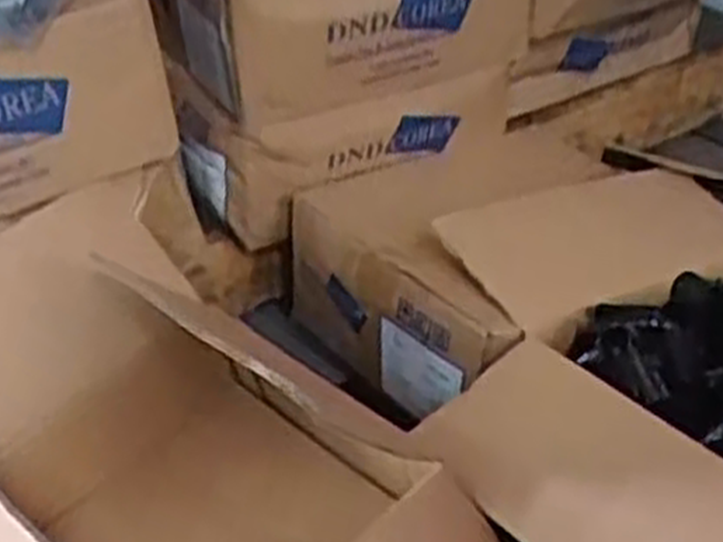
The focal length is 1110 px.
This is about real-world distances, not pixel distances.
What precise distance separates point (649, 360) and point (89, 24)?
508 millimetres

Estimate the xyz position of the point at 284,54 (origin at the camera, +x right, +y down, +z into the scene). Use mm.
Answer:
(-67, -194, 1030)

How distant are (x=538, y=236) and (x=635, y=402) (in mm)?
289

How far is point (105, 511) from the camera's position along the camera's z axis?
35.52 inches

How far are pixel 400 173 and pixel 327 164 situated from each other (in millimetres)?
98

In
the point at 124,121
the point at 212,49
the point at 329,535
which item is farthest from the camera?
the point at 212,49

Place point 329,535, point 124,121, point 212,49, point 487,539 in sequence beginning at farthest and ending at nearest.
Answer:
point 212,49 > point 124,121 > point 329,535 > point 487,539

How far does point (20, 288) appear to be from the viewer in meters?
0.95

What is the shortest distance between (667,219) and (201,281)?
0.46 meters

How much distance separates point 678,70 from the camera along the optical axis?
1390 millimetres

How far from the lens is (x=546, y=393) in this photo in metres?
0.80

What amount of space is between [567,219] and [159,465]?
43.3 cm

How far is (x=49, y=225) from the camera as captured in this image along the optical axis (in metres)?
0.95

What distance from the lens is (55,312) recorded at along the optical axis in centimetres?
96.4

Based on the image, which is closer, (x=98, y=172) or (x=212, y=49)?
(x=98, y=172)

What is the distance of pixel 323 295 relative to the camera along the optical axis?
107.1 cm

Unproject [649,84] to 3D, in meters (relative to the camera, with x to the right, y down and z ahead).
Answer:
(0.353, -0.226, 1.358)

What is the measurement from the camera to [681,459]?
0.75 meters

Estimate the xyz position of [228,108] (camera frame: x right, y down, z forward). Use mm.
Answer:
(-122, -150, 1069)

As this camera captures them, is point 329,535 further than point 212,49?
No

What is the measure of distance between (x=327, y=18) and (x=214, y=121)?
14.9cm

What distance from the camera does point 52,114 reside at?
3.007 ft
